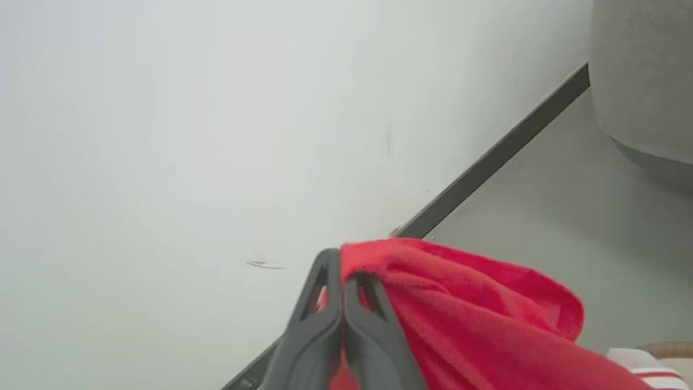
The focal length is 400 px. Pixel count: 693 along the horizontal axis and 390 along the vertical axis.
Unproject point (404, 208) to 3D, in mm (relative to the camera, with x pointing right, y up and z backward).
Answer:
(104, -25, -702)

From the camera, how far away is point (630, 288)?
488mm

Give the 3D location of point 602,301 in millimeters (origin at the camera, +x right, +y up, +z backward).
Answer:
(336, -139, -493)

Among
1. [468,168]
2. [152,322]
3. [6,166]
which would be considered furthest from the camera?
[468,168]

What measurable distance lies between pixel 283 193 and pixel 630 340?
0.491 metres

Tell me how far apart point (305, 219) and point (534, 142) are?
0.475 metres

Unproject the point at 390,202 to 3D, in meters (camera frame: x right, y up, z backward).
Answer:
(0.077, -0.015, -0.685)

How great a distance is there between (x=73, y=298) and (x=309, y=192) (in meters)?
0.353

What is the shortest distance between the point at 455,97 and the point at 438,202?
0.613 feet

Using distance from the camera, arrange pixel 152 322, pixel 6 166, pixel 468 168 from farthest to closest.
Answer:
pixel 468 168 > pixel 152 322 > pixel 6 166

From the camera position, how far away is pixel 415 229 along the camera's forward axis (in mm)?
717

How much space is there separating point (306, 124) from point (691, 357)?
489 mm

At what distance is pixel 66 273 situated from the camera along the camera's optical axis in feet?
1.626

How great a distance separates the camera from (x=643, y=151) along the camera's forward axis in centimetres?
47.4

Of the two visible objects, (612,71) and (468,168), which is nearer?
(612,71)

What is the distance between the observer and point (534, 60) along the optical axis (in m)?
0.716

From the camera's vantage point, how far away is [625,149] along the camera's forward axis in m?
0.502

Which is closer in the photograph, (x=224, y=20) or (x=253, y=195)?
(x=224, y=20)

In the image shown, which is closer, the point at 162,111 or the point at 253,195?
the point at 162,111

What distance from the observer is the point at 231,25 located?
0.493m

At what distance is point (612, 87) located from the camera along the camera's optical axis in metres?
0.461

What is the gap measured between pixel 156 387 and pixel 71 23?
1.702ft

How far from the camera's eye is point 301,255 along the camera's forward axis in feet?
2.101
